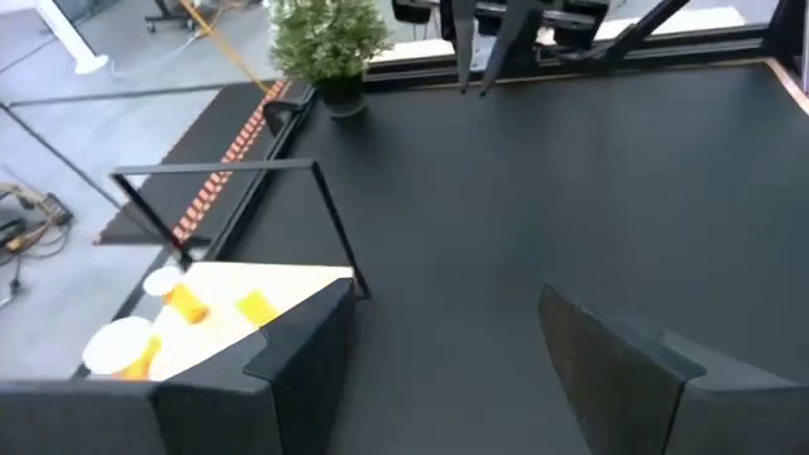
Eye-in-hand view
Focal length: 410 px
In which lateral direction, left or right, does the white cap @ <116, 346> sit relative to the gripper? Left.
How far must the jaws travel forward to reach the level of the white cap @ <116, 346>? 17.2 cm.
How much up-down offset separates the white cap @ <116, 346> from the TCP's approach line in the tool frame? Down: 13.9 cm.
